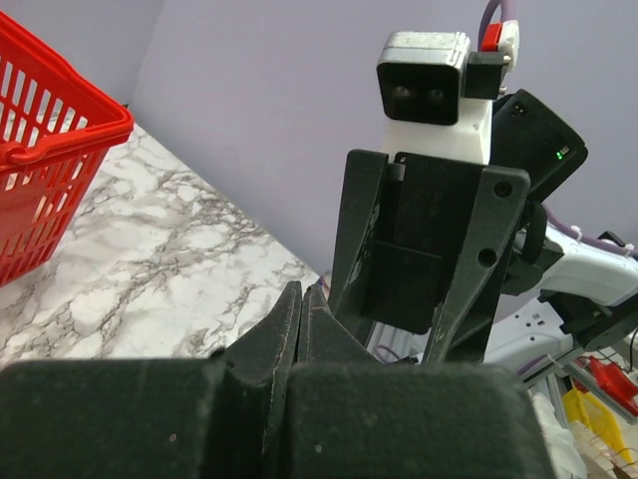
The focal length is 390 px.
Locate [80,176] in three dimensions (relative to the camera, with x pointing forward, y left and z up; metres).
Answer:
(0.409, 0.255, 0.072)

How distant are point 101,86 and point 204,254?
0.435 metres

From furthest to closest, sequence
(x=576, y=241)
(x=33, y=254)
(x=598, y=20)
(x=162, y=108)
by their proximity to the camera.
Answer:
(x=162, y=108), (x=598, y=20), (x=33, y=254), (x=576, y=241)

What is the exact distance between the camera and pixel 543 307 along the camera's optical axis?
0.496m

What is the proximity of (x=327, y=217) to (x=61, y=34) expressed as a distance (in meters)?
0.566

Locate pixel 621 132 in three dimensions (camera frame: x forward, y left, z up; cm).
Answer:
(60.4, -46.9, 17.5)

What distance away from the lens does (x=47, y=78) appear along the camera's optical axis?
41.3cm

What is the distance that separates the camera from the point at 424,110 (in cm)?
20.4

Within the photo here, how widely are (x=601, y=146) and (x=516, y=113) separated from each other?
49.6 cm

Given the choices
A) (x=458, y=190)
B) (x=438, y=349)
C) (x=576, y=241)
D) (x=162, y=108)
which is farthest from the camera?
(x=162, y=108)

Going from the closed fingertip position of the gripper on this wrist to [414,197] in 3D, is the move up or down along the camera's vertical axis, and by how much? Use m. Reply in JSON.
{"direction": "up", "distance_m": 0.044}

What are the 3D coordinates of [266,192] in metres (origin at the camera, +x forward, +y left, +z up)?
(0.859, 0.121, 0.114)

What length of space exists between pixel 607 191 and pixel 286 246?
611 mm

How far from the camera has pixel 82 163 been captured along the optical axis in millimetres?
407

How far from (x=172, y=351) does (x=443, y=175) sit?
1.485 feet

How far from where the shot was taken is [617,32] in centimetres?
55.8

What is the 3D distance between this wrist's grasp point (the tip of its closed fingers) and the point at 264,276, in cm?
59.3

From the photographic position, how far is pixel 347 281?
18.8 centimetres

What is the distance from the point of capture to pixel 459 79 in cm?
18.0

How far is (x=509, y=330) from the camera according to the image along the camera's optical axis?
0.505 meters

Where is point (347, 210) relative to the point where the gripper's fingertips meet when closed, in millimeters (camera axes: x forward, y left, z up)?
(56, -20, 37)

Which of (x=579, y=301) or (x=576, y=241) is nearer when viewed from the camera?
(x=576, y=241)

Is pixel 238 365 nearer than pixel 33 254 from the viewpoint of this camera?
Yes

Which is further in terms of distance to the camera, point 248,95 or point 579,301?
point 248,95

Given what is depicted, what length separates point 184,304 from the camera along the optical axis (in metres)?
0.586

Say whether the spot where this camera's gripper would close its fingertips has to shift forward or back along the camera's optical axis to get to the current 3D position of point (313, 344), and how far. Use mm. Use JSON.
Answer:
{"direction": "back", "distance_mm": 61}

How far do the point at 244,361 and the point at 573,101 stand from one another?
28.18 inches
